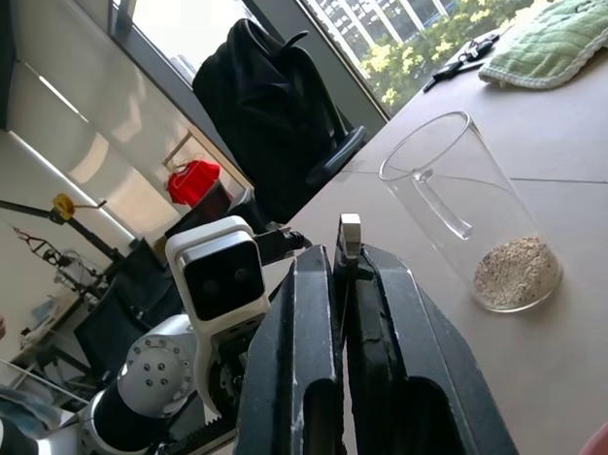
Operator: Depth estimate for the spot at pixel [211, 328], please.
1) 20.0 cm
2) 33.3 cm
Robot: 1) 20.0 cm
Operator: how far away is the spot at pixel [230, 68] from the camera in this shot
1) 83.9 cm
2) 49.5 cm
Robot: 1) 83.9 cm
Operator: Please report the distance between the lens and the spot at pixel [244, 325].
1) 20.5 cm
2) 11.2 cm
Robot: 1) 20.5 cm
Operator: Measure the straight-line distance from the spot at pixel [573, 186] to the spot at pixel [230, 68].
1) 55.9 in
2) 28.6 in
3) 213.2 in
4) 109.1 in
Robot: 2) 28.6 in
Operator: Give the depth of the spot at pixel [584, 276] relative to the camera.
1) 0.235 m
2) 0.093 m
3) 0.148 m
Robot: 1) 0.235 m
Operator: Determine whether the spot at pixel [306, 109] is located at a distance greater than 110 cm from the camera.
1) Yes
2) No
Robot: 2) No
